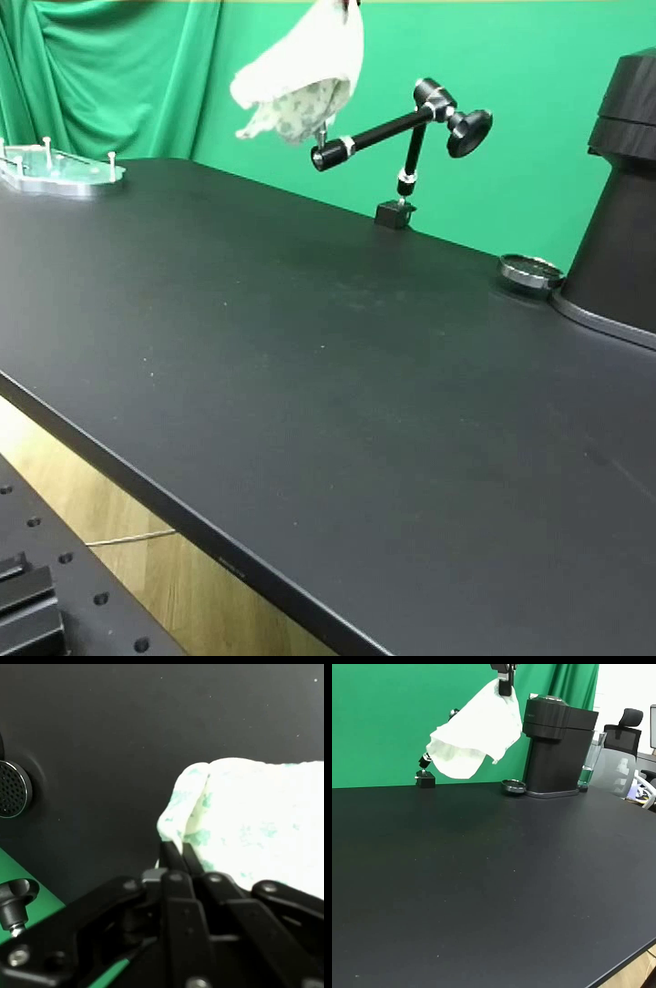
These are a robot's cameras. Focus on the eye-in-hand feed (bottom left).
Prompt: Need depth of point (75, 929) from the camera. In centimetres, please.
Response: 9.3 cm

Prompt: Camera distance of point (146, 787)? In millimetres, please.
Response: 472 mm

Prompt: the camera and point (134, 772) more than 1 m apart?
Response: no

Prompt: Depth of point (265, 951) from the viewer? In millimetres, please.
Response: 86 mm

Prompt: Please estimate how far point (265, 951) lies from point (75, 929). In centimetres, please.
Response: 5.1 cm

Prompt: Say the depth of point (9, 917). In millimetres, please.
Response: 335 mm

